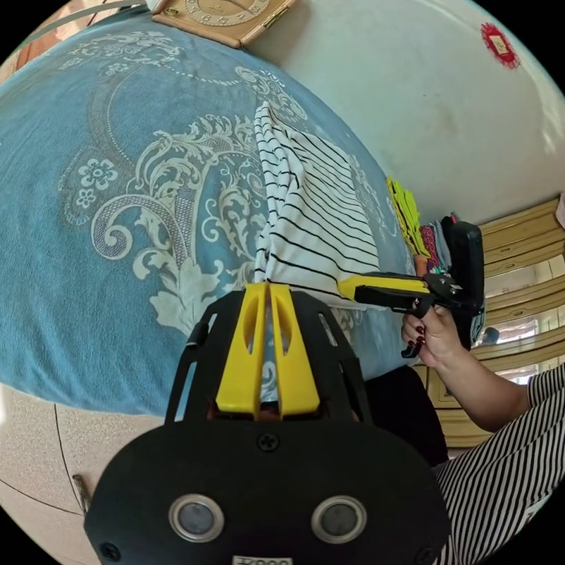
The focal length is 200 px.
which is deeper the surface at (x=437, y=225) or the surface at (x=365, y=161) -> The surface at (x=437, y=225).
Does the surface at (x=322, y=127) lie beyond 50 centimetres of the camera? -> Yes.
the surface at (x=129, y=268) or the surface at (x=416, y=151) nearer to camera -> The surface at (x=129, y=268).
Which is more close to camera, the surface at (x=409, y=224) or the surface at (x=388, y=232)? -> The surface at (x=388, y=232).
